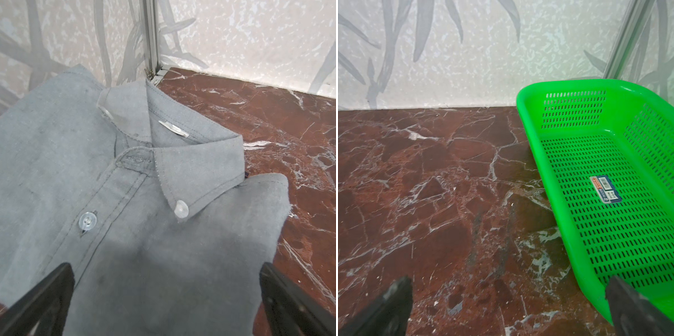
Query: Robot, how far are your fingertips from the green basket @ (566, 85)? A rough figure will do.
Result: Around 37cm.
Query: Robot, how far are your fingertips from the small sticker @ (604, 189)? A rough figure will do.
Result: Around 29cm.
